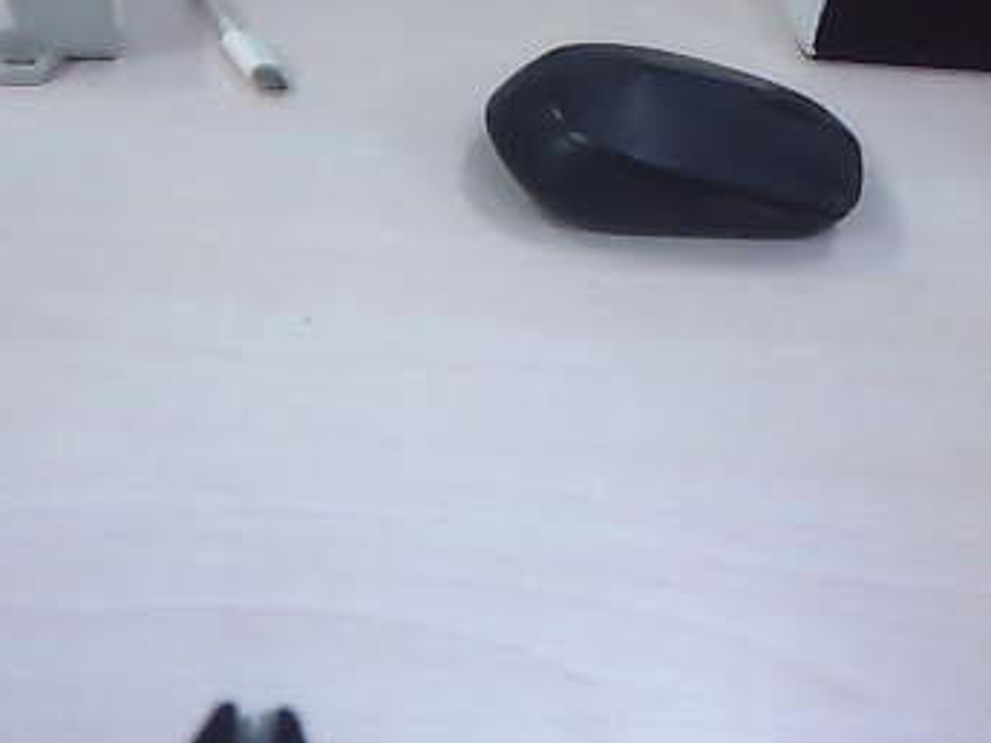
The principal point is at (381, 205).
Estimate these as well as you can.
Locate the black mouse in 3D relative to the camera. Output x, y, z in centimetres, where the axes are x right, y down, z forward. [7.2, -1.6, 32.1]
